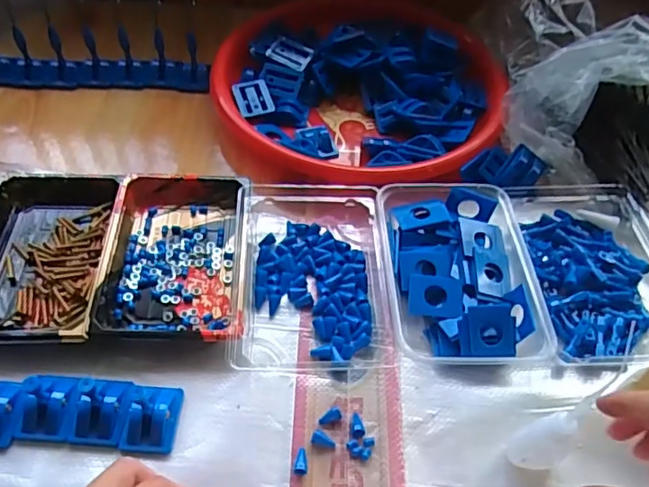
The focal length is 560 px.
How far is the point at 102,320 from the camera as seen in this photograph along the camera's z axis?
0.42 meters

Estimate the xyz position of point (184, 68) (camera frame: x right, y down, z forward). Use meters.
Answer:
(-0.155, -0.194, 0.620)

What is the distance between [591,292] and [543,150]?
16.2cm

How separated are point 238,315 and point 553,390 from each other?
9.27 inches

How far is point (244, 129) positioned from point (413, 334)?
0.25 m

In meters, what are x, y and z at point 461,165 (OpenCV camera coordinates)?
(0.125, -0.071, 0.513)

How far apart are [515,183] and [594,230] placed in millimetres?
80

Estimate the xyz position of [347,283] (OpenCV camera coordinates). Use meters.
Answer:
(0.018, 0.032, 0.451)

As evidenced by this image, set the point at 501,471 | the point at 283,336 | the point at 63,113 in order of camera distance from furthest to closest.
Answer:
the point at 63,113 → the point at 283,336 → the point at 501,471

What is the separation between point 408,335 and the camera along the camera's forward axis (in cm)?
43.2

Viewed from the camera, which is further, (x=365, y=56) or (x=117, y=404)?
(x=365, y=56)

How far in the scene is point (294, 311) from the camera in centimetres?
44.3

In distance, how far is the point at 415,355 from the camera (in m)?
0.42

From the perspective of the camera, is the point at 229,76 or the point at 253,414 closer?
the point at 253,414

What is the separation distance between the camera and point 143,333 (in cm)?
41.3

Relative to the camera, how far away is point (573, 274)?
1.496 ft

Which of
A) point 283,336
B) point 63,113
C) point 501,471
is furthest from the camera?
point 63,113

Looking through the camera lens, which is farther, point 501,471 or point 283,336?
point 283,336

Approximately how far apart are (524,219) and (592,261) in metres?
0.07

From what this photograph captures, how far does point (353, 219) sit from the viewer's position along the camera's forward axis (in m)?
0.50

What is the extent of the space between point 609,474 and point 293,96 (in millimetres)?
438

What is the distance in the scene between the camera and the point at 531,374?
1.367 ft

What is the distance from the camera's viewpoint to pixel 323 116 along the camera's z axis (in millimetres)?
589
